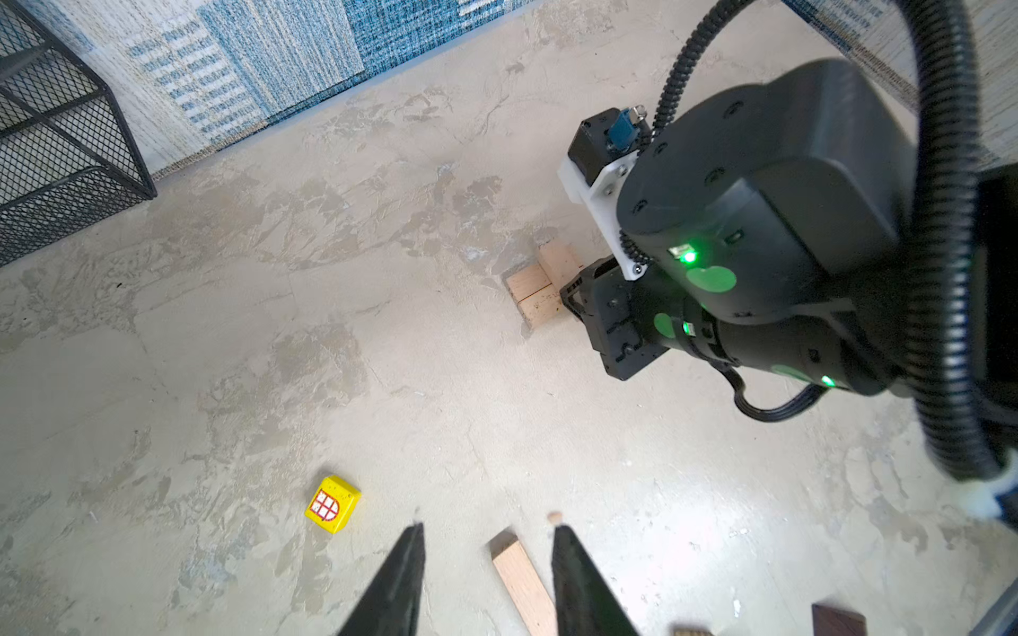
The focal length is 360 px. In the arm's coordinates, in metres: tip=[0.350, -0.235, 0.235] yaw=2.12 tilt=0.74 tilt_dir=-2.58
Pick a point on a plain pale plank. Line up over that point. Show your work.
Plain pale plank: pixel (528, 281)
Going straight down, the gripper lands at: (487, 443)
Gap right in the image ~ 0.040 m
Gap up in the image ~ 0.138 m
Image right, in the arm's axes = (cos(yaw), sin(yaw)) = (cos(2.12), sin(2.12)) = (-0.522, 0.853)
Image up, in the arm's axes = (-sin(yaw), cos(yaw)) = (-0.853, -0.522)
Move = gap right * image right + gap up * image up = 0.040 * (-0.522, 0.853) + 0.138 * (-0.853, -0.522) = (-0.139, -0.038) m
Target = tip + move = (0.350, -0.235) + (-0.139, -0.038) = (0.211, -0.273) m
Distance to move = sqrt((-0.139)**2 + (-0.038)**2) = 0.144 m
Lined up already (within 0.02 m)? 0.144 >= 0.02, so no
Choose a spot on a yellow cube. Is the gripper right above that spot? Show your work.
Yellow cube: pixel (330, 509)
Going straight down, the gripper lands at: (487, 443)
Gap right in the image ~ -0.121 m
Gap up in the image ~ -0.043 m
Image right, in the arm's axes = (cos(yaw), sin(yaw)) = (cos(2.12), sin(2.12)) = (-0.522, 0.853)
Image up, in the arm's axes = (-sin(yaw), cos(yaw)) = (-0.853, -0.522)
Move = gap right * image right + gap up * image up = -0.121 * (-0.522, 0.853) + (-0.043) * (-0.853, -0.522) = (0.100, -0.081) m
Target = tip + move = (0.350, -0.235) + (0.100, -0.081) = (0.450, -0.316) m
Distance to move = sqrt(0.100**2 + (-0.081)**2) = 0.129 m
Lined up (within 0.02 m)? 0.129 >= 0.02, so no
